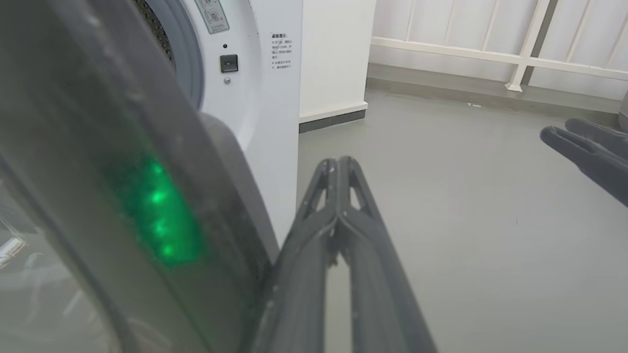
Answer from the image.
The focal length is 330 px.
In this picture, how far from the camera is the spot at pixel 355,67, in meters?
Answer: 1.23 meters.
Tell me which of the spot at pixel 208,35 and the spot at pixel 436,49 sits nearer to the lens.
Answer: The spot at pixel 208,35.
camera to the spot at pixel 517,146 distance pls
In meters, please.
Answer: 1.23 meters.
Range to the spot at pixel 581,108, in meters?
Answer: 1.50 meters.
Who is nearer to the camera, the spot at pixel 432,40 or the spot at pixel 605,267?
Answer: The spot at pixel 605,267.
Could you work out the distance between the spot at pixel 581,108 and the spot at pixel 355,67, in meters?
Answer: 1.21 meters.
